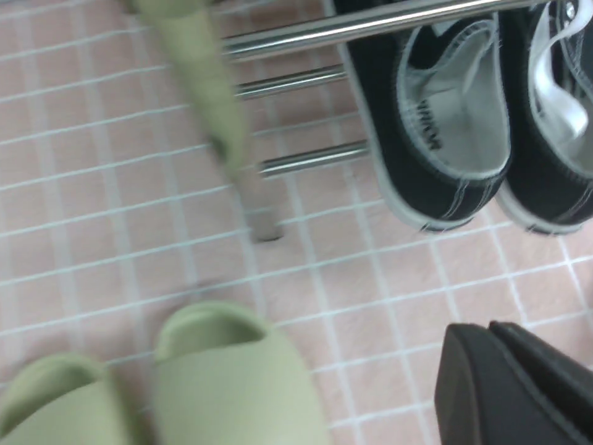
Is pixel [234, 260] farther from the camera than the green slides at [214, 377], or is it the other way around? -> Pixel [234, 260]
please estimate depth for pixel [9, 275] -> 44.6 centimeters
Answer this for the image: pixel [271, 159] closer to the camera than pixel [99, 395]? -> No
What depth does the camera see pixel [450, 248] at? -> 44.6 centimeters
